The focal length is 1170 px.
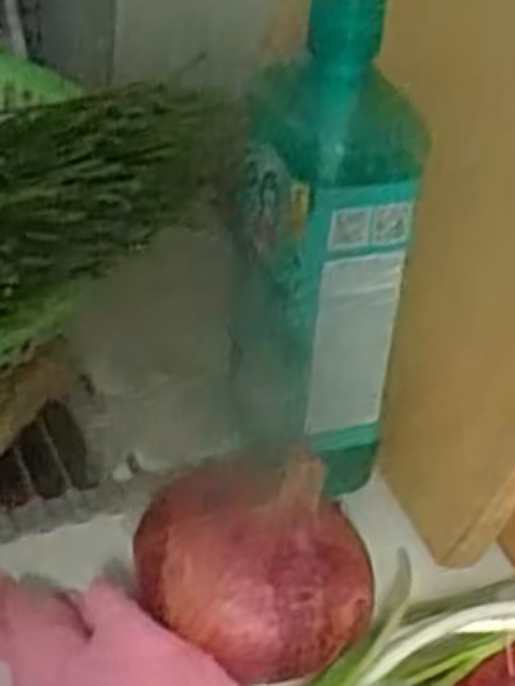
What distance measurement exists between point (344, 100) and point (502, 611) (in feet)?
0.813

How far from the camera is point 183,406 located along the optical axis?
63.8 cm

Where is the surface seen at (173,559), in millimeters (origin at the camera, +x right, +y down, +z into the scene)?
(-37, 97, 517)

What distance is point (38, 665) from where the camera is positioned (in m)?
0.528

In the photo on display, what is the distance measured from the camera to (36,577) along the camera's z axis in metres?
0.574

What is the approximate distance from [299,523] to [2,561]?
0.163m

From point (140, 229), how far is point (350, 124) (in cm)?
11.2

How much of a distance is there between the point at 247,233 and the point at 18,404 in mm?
154

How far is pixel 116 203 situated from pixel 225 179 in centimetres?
5.6

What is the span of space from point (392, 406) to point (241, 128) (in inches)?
7.29

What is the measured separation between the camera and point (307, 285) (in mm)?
561

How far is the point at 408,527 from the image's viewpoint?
0.634 meters

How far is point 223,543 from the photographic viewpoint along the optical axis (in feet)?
1.691

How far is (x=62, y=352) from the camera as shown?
0.669 metres

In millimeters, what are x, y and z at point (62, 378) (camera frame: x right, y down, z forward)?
(-110, 20, 660)

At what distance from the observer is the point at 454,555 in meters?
0.607

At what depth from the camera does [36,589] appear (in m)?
0.567

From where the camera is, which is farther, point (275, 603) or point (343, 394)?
point (343, 394)

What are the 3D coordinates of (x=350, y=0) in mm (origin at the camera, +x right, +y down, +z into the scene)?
(38, -142, 525)
